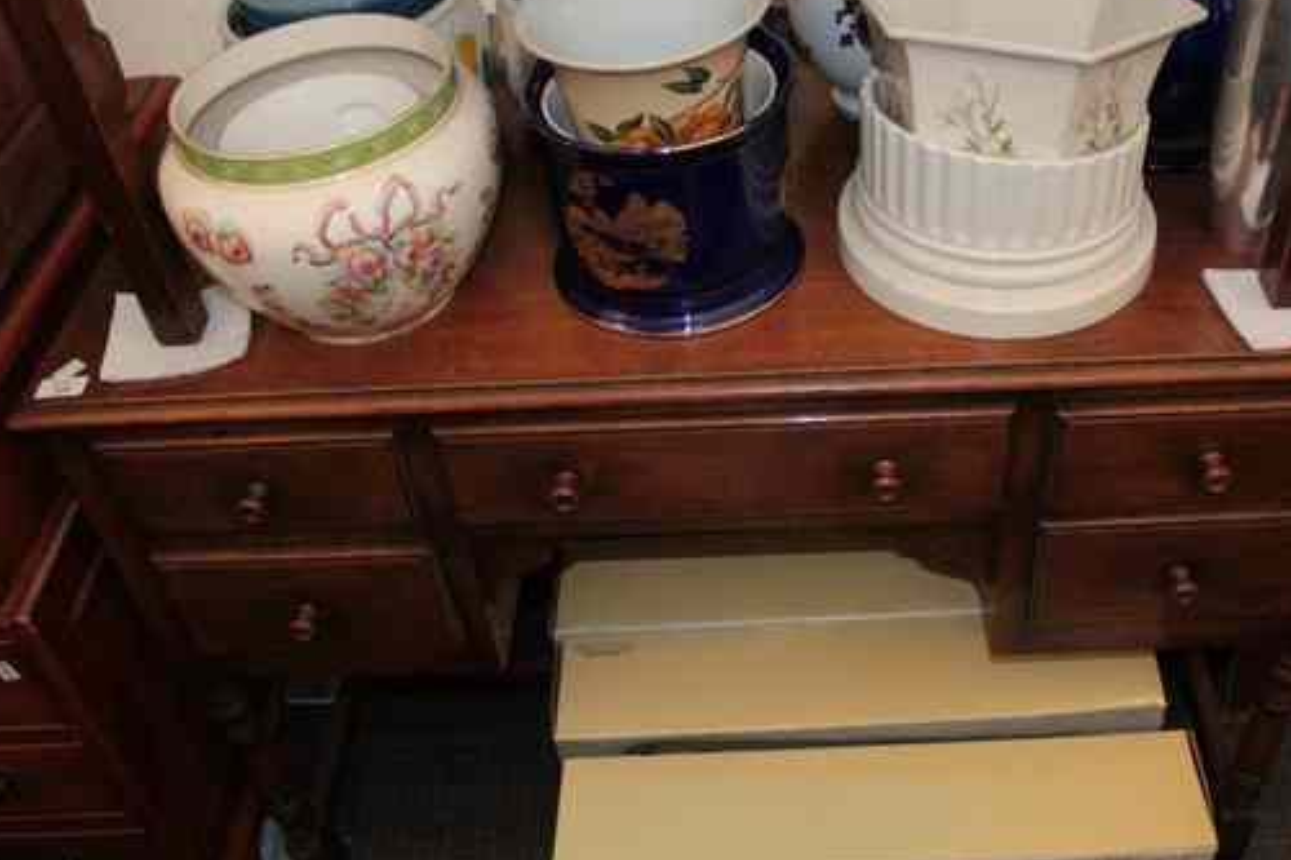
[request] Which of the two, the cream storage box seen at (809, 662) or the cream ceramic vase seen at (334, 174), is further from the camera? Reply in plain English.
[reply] In this photo, of the cream storage box seen at (809, 662) and the cream ceramic vase seen at (334, 174), the more distant one is the cream storage box.
